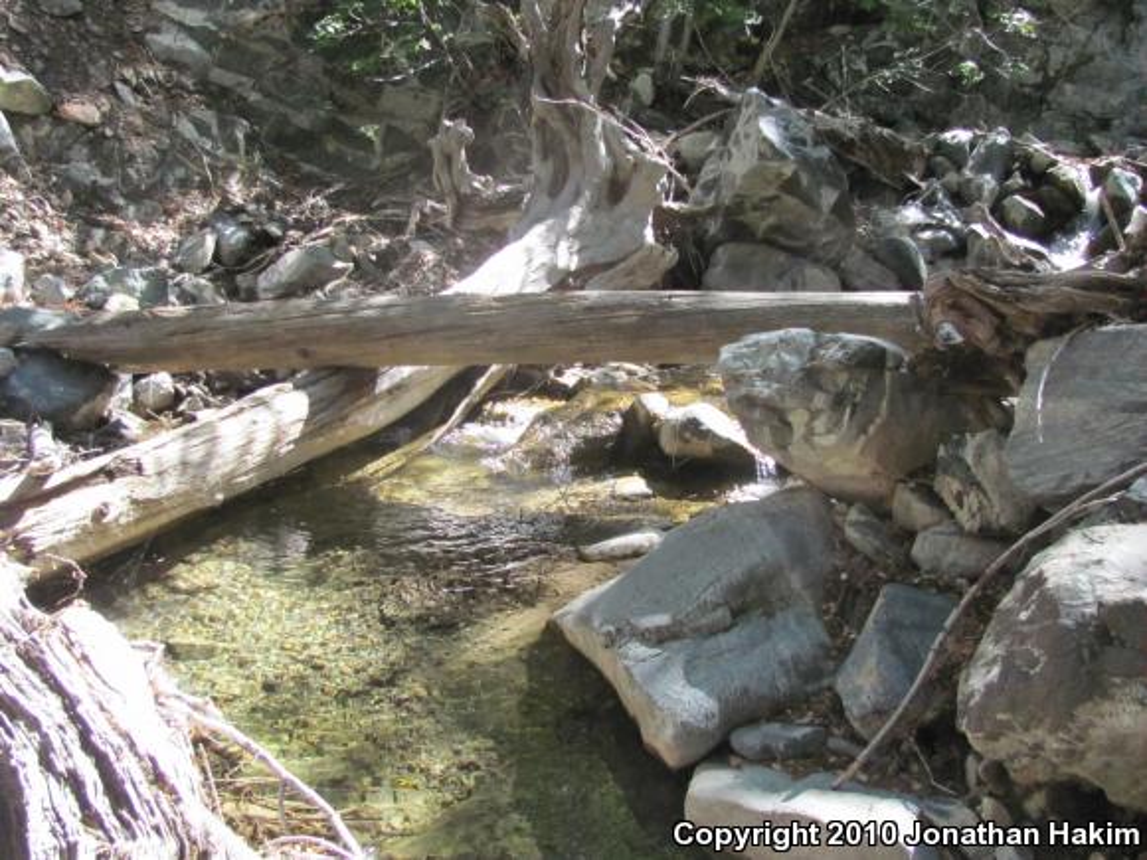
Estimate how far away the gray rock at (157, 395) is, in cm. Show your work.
Opposite edges: (132, 394), (177, 394)
Physical size ~ 22.5 cm
Size in pixels = 177 - 132 = 45 px
Focal length ~ 1040 px
Distance from the camera = focal length * physical size / size in pixels = 1040 * 22.5 / 45 = 520.0 cm
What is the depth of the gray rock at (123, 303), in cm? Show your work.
Opposite edges: (102, 307), (139, 303)
Physical size ~ 21.1 cm
Size in pixels = sqrt((139 - 102)**2 + (307 - 303)**2) = 37 px
Distance from the camera = focal length * physical size / size in pixels = 1040 * 21.1 / 37 = 593.1 cm
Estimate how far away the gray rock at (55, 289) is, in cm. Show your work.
Opposite edges: (31, 290), (74, 290)
Physical size ~ 24.7 cm
Size in pixels = 74 - 31 = 43 px
Distance from the camera = focal length * physical size / size in pixels = 1040 * 24.7 / 43 = 597.4 cm
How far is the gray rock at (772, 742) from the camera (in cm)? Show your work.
Opposite edges: (728, 742), (827, 742)
Physical size ~ 25.9 cm
Size in pixels = 827 - 728 = 99 px
Distance from the camera = focal length * physical size / size in pixels = 1040 * 25.9 / 99 = 272.1 cm
